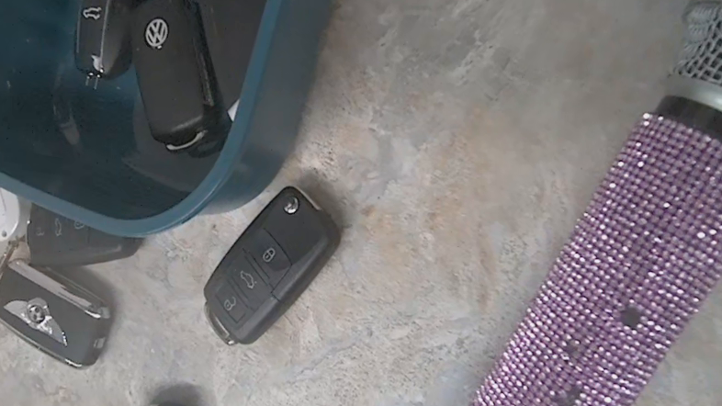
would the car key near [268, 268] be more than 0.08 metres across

no

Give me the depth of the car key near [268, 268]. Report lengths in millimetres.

258 millimetres

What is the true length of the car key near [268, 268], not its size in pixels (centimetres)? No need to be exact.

7 centimetres

